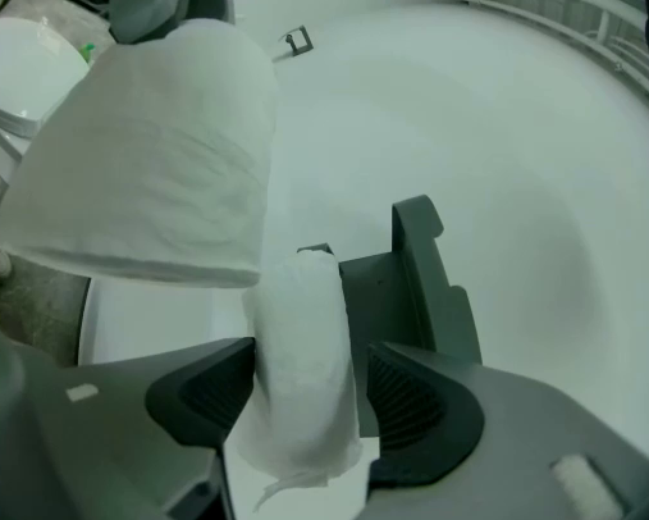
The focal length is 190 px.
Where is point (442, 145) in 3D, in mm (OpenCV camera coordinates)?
(161, -150, 214)

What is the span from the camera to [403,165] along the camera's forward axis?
22.1cm

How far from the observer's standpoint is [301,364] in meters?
0.076

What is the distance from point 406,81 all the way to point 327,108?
178mm

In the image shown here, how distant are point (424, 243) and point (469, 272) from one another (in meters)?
0.111

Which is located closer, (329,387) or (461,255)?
(329,387)

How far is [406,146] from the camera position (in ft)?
0.754

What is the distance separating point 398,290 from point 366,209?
0.097 meters

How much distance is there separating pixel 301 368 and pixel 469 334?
0.074 m

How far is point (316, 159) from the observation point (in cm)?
26.9

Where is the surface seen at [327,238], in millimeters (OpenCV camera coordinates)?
(3, -24, 219)

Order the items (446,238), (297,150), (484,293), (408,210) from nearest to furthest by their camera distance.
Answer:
(408,210) → (484,293) → (446,238) → (297,150)

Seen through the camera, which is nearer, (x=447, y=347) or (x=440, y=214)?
(x=447, y=347)

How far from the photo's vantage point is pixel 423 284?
0.283 ft

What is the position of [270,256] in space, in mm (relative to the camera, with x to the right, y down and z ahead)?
(-66, -4, 233)

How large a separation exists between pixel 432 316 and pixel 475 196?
0.183m

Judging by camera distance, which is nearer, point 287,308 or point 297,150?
point 287,308

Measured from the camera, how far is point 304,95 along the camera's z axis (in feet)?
1.188

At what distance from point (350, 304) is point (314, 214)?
0.384ft

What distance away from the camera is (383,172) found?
0.227 metres

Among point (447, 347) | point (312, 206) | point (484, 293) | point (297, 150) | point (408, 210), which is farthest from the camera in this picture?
point (297, 150)

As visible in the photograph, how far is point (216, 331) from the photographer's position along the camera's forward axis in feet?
0.747

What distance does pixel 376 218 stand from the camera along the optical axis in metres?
0.209
